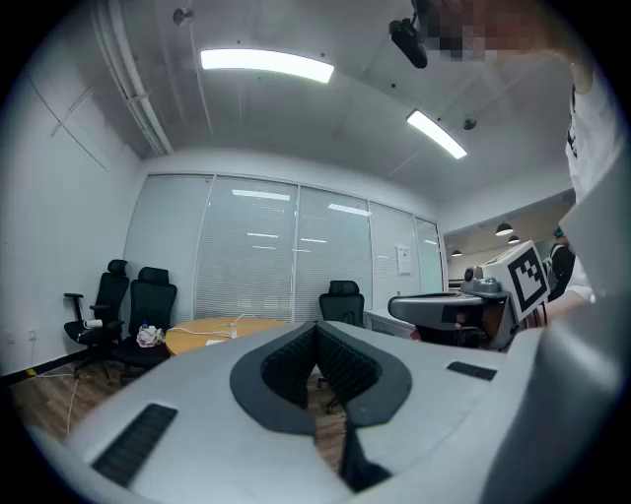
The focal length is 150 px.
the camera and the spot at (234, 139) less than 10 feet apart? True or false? true
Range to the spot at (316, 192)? approximately 6.2 feet
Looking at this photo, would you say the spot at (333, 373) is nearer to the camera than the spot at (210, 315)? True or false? true
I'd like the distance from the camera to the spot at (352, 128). approximately 6.9 feet
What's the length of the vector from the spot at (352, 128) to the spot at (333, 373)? approximately 10.0 feet
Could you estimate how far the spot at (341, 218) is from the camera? approximately 6.3 feet
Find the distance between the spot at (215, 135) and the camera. approximately 5.3 feet
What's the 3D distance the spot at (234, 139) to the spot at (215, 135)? approximately 1.1 feet
